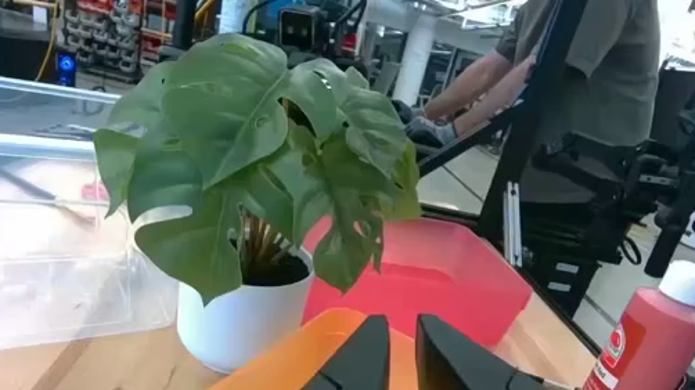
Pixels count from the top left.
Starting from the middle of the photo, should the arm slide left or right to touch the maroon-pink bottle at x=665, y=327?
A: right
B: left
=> A: right
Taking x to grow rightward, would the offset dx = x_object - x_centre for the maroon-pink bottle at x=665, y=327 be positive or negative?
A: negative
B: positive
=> B: positive
